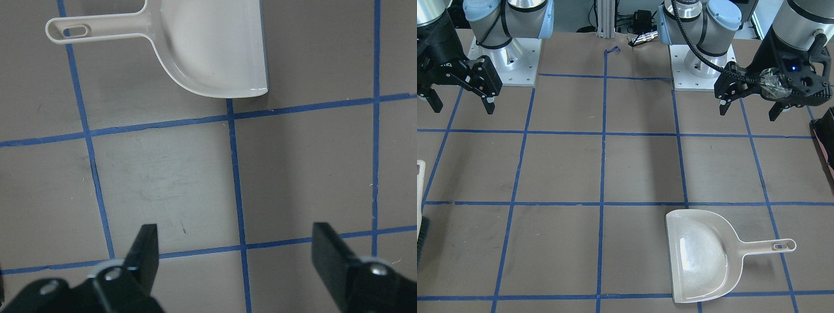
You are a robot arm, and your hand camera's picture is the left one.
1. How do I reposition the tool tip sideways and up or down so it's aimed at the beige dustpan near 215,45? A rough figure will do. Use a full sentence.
Pointing the fingers straight at the beige dustpan near 215,45 calls for a shift of 0.02 m left and 0.14 m up.
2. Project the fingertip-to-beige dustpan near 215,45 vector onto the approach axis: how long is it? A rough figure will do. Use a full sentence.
The approach-axis offset between the TCP and the beige dustpan near 215,45 is 0.35 m.
